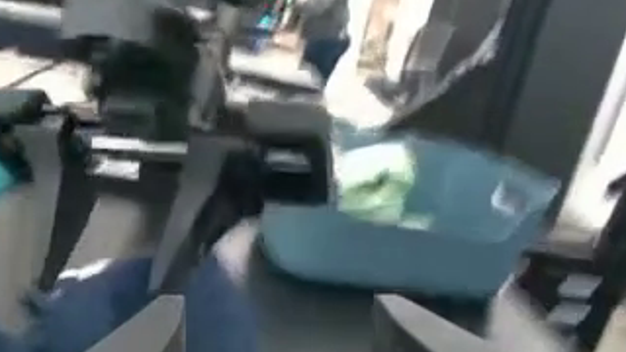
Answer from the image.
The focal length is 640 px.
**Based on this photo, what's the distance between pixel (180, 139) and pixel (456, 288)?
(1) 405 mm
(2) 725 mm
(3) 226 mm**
(1) 405 mm

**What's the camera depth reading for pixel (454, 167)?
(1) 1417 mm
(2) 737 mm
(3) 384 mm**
(2) 737 mm

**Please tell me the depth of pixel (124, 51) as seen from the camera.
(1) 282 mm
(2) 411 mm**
(1) 282 mm

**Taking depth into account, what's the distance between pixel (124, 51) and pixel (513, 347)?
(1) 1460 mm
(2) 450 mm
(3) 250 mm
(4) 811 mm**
(2) 450 mm

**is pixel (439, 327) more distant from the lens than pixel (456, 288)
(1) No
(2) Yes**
(1) No

